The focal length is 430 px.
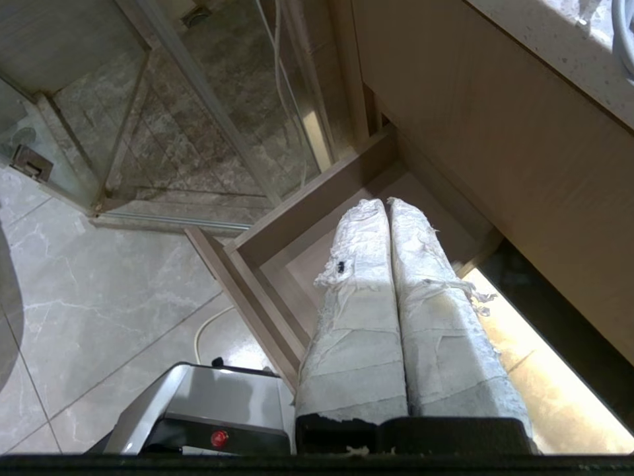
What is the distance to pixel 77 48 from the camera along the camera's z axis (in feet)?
4.462

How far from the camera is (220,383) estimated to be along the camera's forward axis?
0.798 metres

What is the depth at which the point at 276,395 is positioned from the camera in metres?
0.774

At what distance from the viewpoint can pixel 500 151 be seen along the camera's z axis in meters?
0.460

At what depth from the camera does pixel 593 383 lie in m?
0.699

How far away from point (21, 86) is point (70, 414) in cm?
98.2

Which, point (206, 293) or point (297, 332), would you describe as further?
point (206, 293)

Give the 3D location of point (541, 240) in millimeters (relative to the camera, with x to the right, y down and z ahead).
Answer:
(276, 3, 508)

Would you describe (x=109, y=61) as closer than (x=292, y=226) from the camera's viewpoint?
No

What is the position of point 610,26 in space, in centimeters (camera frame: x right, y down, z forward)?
(17.8, -12.8, 24.6)

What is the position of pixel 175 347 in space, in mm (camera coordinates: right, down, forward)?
(-352, 273, 1091)

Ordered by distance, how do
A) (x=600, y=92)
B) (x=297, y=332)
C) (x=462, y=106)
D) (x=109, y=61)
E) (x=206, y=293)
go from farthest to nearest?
(x=109, y=61) > (x=206, y=293) > (x=297, y=332) > (x=462, y=106) > (x=600, y=92)

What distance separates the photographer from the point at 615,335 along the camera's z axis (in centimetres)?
50.4

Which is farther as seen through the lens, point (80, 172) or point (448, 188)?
point (80, 172)

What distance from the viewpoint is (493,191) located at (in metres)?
0.533

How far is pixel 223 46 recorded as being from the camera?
1.392 m

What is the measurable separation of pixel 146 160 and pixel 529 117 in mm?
1143

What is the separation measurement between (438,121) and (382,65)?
113mm

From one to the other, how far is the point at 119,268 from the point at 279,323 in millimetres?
704

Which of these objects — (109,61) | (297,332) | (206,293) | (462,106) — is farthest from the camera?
(109,61)

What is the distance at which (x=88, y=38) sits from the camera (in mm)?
1356

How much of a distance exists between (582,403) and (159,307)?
40.41 inches

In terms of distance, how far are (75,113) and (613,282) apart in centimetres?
150.7
